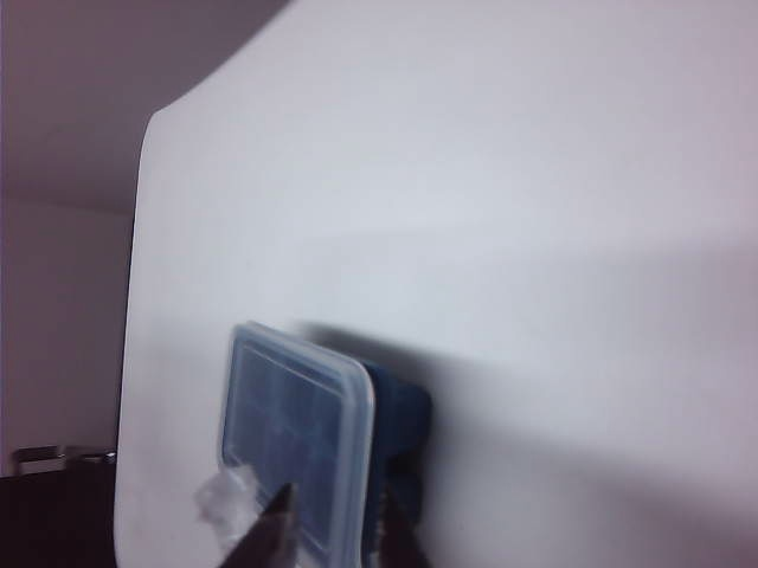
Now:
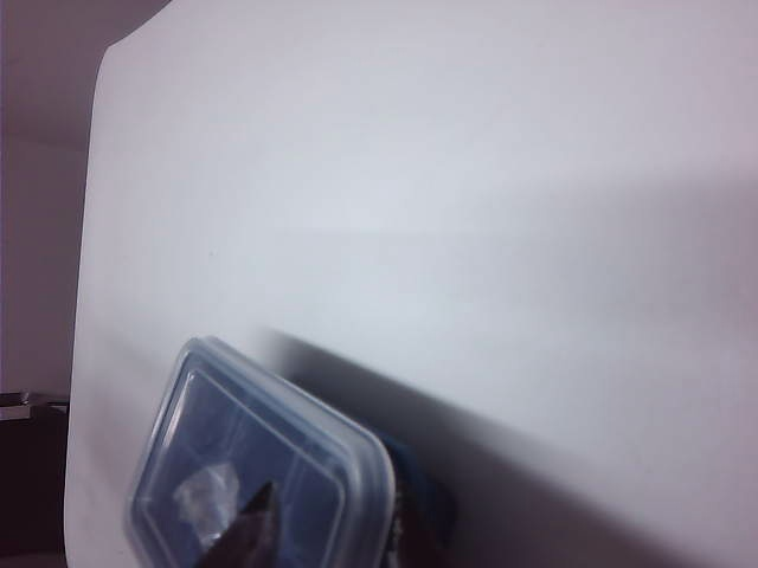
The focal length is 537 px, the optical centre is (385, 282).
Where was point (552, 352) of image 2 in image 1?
[485, 298]
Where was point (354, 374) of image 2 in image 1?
[362, 339]
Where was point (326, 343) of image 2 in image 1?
[341, 321]
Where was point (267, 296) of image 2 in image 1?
[296, 295]
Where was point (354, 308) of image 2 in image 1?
[362, 292]
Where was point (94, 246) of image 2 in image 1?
[143, 275]
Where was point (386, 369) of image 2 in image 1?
[384, 331]
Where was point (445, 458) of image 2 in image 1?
[423, 382]
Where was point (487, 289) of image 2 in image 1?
[448, 265]
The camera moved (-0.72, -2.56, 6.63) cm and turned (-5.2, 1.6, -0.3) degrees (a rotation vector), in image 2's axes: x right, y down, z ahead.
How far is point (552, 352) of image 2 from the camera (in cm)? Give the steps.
Same point in image 1: (485, 298)
Lens distortion: small
With the camera's turn undone = (485, 298) rotated by (5.2, -1.6, 0.3) degrees = (470, 250)
Disparity in y = 250 - 352 = -102 px
Pixels from centre = 250 - 282 = -32 px
Depth = (focal length * move down - pixels from centre * move ahead) / disparity = (537 * (-2.56) - (-32) * 6.63) / (-102) = (-1374.72 - (-212.16)) / (-102) = -1162.56 / (-102) = 11.4 cm
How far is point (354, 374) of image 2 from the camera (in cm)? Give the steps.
Same point in image 1: (362, 339)
Lens distortion: small
With the camera's turn undone = (362, 339) rotated by (5.2, -1.6, 0.3) degrees = (347, 290)
Disparity in y = 290 - 374 = -84 px
Pixels from centre = 290 - 282 = 8 px
Depth = (focal length * move down - pixels from centre * move ahead) / disparity = (537 * (-2.56) - 8 * 6.63) / (-84) = (-1374.72 - 53.04) / (-84) = -1427.76 / (-84) = 17.0 cm
